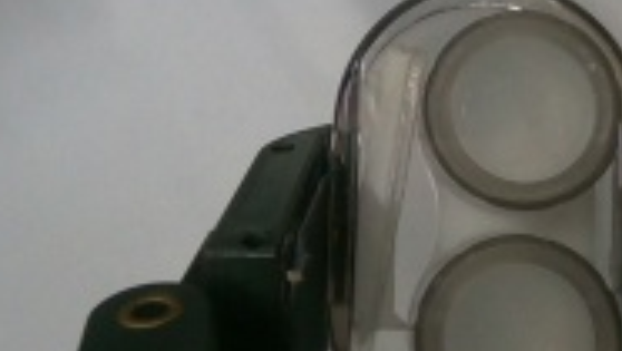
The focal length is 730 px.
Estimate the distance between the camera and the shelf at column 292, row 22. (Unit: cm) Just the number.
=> not in the image
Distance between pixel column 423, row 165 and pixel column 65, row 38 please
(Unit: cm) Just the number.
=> 28.9
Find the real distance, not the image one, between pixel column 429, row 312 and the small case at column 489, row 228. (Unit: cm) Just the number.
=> 1.1
